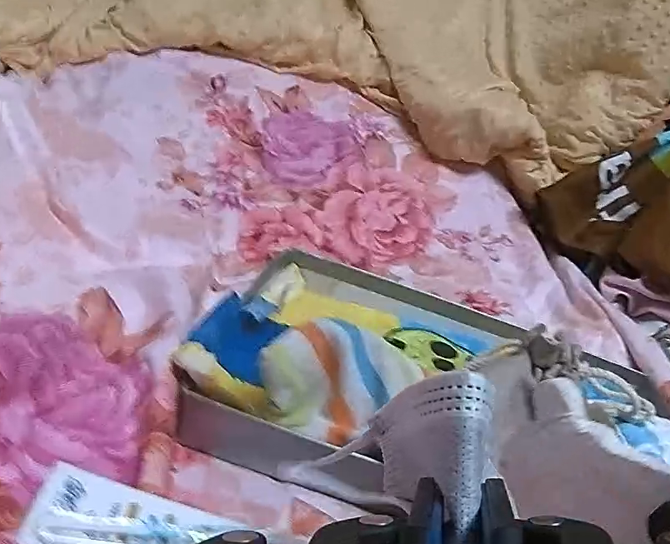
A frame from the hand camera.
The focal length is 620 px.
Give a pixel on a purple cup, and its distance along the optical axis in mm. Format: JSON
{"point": null, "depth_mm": null}
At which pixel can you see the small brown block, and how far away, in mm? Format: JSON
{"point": null, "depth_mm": null}
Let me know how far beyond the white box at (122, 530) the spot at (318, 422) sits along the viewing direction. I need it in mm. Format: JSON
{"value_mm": 113}
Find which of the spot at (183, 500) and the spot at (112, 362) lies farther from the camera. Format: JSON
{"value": "spot at (112, 362)"}
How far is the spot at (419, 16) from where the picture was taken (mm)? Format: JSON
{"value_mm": 875}
